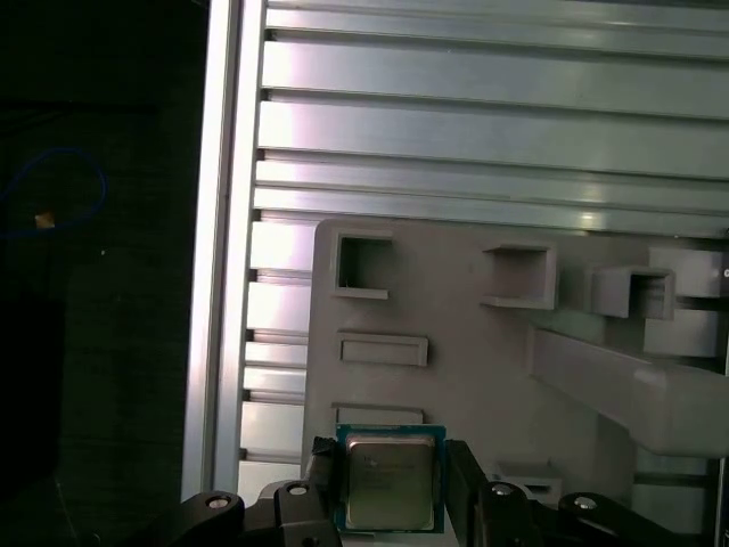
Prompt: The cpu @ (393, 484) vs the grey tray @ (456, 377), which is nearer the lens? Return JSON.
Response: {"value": "cpu"}

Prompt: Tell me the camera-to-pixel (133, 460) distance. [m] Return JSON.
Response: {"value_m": 1.149}

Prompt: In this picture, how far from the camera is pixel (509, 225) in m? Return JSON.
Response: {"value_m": 0.297}

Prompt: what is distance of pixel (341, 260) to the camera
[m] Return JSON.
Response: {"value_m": 0.259}

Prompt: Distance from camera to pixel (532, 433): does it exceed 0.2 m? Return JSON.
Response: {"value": true}

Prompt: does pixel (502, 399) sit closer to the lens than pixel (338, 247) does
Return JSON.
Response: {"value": false}

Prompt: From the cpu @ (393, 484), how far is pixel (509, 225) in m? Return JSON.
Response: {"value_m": 0.201}

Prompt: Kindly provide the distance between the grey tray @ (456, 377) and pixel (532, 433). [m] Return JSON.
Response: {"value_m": 0.062}

